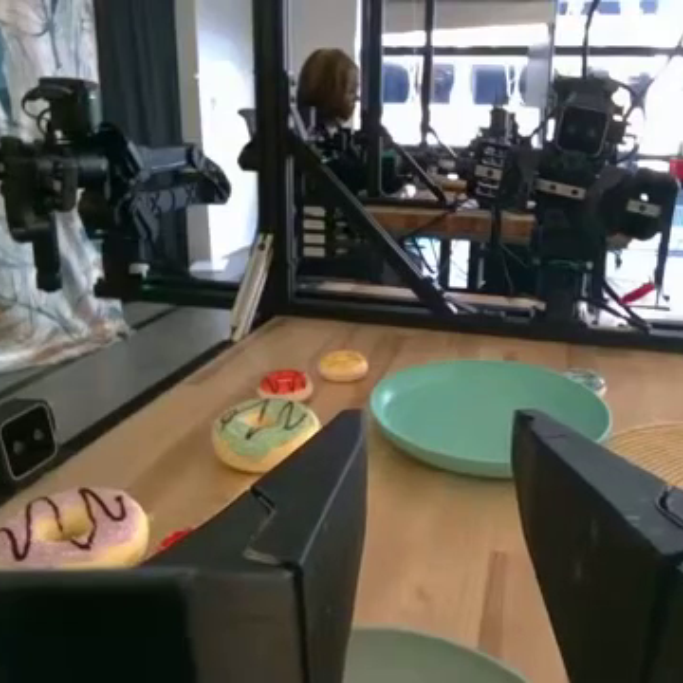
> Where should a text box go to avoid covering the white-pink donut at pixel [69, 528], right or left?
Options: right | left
right
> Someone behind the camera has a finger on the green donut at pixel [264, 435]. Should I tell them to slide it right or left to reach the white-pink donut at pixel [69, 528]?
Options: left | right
left
